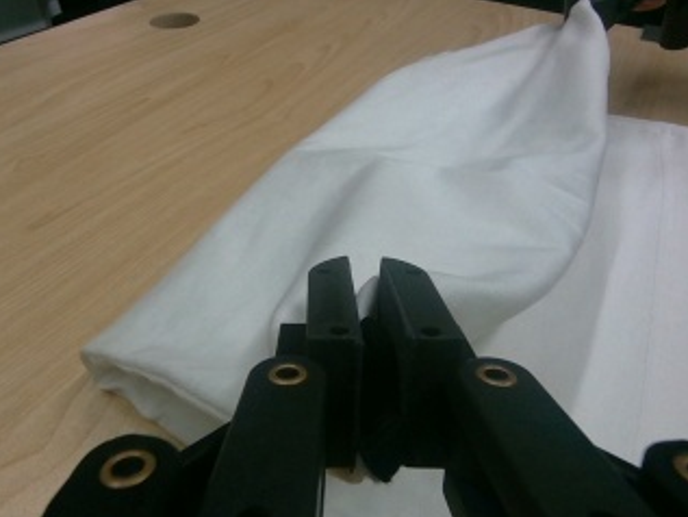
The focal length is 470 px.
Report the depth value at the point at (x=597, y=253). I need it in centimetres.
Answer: 24.5
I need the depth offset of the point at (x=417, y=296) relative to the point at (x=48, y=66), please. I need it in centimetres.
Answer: -29.0
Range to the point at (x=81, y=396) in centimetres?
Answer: 17.2
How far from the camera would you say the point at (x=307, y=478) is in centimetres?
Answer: 5.1
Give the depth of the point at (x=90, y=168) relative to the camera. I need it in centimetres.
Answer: 27.9
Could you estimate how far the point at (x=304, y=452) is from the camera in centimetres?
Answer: 5.5
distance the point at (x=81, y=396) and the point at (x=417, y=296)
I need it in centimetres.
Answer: 14.7
